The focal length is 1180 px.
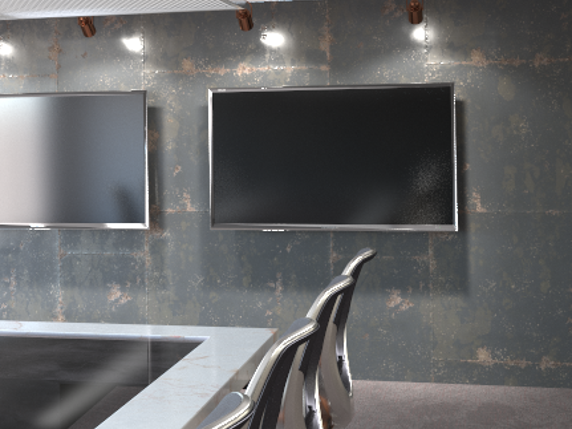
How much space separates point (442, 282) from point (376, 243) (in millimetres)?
488

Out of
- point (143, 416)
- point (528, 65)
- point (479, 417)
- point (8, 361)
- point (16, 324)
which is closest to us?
point (143, 416)

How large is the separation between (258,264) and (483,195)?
1555 mm

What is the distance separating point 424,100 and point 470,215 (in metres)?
0.81

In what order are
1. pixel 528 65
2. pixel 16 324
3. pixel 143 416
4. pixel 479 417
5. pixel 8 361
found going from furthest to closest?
pixel 528 65
pixel 479 417
pixel 16 324
pixel 8 361
pixel 143 416

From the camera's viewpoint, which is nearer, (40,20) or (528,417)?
(528,417)

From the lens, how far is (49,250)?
8305mm

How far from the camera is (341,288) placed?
13.1 ft

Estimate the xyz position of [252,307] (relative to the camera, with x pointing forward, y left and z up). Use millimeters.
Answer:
(8105, 231, -628)

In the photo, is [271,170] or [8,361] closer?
[8,361]

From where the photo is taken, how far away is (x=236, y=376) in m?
4.59

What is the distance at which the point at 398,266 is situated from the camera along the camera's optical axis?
793 cm

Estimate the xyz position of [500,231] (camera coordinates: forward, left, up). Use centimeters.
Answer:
(781, -137, -10)

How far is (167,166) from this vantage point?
8.12 metres

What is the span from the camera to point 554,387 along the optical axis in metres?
7.83

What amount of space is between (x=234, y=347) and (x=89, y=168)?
3318 mm

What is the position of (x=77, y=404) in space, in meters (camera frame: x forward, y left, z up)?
(4.05, 0.72, -0.65)

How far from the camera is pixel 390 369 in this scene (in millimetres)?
7994

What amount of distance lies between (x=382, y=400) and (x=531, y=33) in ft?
8.21

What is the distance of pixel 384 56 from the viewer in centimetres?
784

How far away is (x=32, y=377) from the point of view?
14.7ft

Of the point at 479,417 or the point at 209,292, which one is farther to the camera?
the point at 209,292

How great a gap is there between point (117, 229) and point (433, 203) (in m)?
2.13
